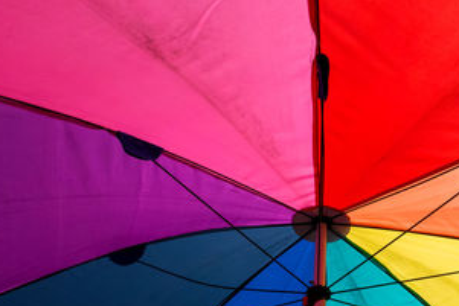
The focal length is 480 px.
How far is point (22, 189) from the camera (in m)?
0.676
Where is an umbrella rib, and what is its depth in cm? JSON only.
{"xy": [430, 276], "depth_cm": 86.2}
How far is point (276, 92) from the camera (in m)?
0.631
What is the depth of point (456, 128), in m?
0.649
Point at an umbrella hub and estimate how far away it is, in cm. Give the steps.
Pixel: (313, 218)
Edge pixels: (293, 221), (349, 224)
Size in the image = √((349 - 293)² + (224 - 221)²) = 56 px
True size ≈ 10.7 cm
Depth = focal length · true size / size in the image = 480 · 10.7 / 56 = 91.7 cm
